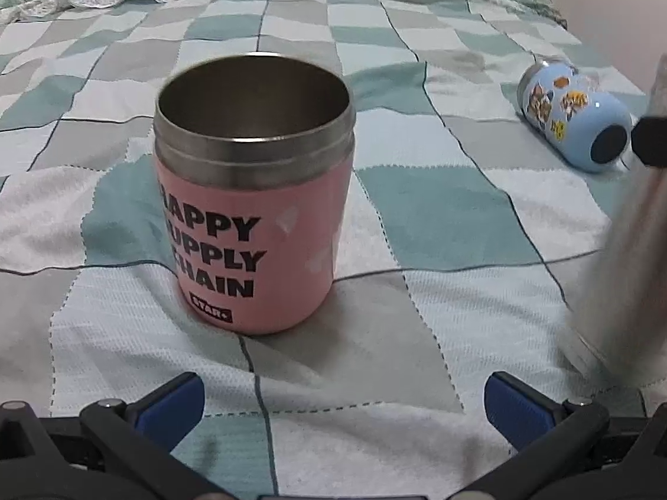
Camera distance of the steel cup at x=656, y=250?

130 mm

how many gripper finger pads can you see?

There are two finger pads.

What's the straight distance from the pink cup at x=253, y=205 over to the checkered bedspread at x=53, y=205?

190 mm

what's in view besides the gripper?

pink metal cup, blue stickered container, blurry pale object, checkered bedspread

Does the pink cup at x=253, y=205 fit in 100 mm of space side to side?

yes

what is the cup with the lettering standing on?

on a checkered bedspread

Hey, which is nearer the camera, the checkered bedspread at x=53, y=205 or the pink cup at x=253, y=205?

the pink cup

